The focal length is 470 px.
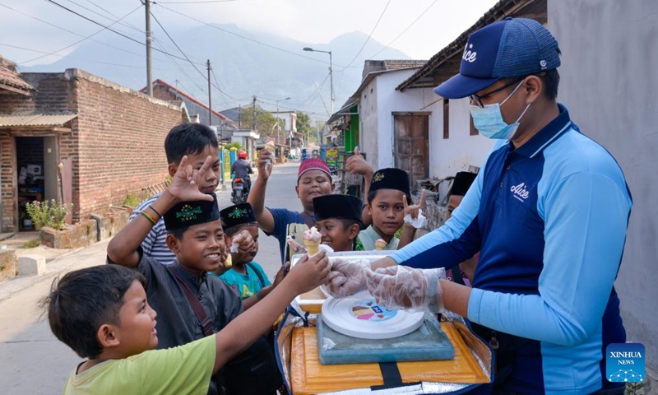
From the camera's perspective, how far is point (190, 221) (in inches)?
86.6

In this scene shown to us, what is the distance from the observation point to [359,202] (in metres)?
3.38

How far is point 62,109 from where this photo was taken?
408 inches

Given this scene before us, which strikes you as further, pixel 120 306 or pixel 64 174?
pixel 64 174

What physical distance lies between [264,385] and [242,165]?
1334cm

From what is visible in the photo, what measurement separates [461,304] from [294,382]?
54 centimetres

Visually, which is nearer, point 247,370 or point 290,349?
point 290,349

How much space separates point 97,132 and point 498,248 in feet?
39.0

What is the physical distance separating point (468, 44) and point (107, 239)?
10.7m

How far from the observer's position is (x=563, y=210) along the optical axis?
1.27m

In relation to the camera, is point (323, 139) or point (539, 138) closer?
point (539, 138)

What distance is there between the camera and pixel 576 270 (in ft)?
4.02

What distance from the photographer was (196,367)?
1.53 m

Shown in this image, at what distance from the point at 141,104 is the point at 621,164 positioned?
45.3 feet

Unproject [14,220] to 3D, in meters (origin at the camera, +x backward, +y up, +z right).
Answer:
(-10.47, -0.50, -6.97)

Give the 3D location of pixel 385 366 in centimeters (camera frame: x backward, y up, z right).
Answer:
(-134, -48, 16)

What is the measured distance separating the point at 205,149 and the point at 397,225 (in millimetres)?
1385

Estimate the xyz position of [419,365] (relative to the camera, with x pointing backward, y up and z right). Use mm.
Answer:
(-1350, -480, 259)

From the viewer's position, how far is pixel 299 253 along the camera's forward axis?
2467 mm

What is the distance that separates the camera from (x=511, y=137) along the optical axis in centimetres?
158

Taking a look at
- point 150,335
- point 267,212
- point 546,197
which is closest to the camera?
point 546,197

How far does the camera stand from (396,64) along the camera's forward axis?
2103cm

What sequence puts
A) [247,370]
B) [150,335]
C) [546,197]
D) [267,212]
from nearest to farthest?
1. [546,197]
2. [150,335]
3. [247,370]
4. [267,212]
